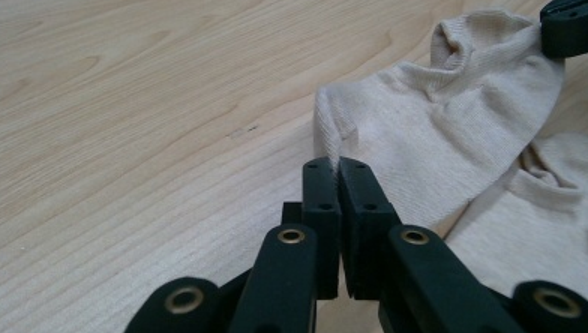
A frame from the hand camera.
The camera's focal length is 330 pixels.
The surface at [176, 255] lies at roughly 14.3 cm from the camera.
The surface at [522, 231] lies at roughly 14.8 cm from the camera.
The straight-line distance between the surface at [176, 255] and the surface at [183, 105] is 9.2 cm.
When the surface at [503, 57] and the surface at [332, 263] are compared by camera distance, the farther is the surface at [503, 57].
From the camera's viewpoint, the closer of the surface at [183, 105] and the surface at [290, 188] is the surface at [290, 188].
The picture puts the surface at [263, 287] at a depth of 5.8 cm.
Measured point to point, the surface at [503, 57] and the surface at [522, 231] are 8.9 cm apart.
